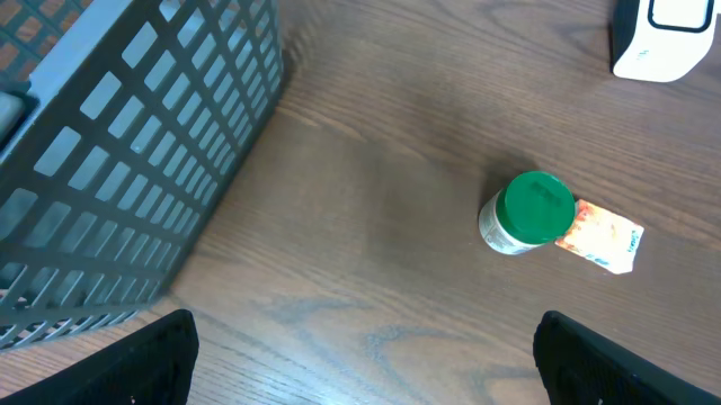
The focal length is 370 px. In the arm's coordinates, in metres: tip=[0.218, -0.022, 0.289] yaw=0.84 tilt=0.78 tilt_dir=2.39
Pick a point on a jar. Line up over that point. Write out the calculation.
Jar: pixel (526, 215)
Spot straight below the gripper: (352, 327)
Offset right in the image ≈ 0.155 m
Offset up in the image ≈ 0.098 m
Image right, in the arm's axes = (cos(yaw), sin(yaw)) = (cos(0.84), sin(0.84)) = (0.667, 0.745)
Image up, in the arm's axes = (-sin(yaw), cos(yaw)) = (-0.745, 0.667)
Move = offset right * image right + offset up * image up = 0.155 * (0.667, 0.745) + 0.098 * (-0.745, 0.667) = (0.030, 0.181) m
Target = tip + move = (0.218, -0.022) + (0.030, 0.181) = (0.248, 0.159) m
Length of the move = sqrt(0.030^2 + 0.181^2) = 0.183 m
Lined up to begin with (within 0.02 m)? 0.183 >= 0.02, so no
